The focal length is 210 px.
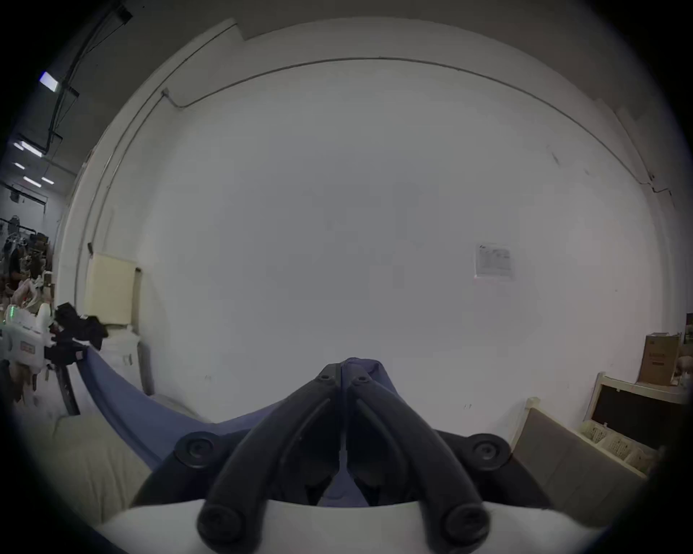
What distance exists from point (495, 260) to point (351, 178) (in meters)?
0.73

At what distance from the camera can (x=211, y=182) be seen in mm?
970

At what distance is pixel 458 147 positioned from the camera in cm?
81.2

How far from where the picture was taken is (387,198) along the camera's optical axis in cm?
81.7

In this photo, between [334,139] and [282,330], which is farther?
[334,139]

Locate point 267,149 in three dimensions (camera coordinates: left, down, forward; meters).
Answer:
(0.435, -0.709, 0.941)

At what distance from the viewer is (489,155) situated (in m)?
0.79

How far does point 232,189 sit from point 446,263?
110.7cm

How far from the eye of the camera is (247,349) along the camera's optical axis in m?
0.80

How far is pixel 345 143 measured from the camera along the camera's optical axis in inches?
34.80

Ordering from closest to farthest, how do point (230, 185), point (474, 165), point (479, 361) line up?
point (479, 361), point (474, 165), point (230, 185)

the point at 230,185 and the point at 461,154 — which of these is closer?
the point at 461,154

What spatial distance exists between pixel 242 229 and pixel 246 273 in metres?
0.22

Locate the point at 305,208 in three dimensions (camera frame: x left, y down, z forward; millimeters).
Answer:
(180, -304, 856)

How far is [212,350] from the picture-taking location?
82.7 cm

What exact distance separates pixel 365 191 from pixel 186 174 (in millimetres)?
1261

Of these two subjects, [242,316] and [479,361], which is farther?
[242,316]

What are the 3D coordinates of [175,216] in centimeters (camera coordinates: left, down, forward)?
(109.9, -39.1, 98.6)

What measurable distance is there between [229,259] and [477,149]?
1.38 metres

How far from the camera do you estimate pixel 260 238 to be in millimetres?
865

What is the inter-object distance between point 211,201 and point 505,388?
1.75m

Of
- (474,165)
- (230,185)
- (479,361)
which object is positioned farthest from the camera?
(230,185)

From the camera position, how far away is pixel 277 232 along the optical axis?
2.810 feet
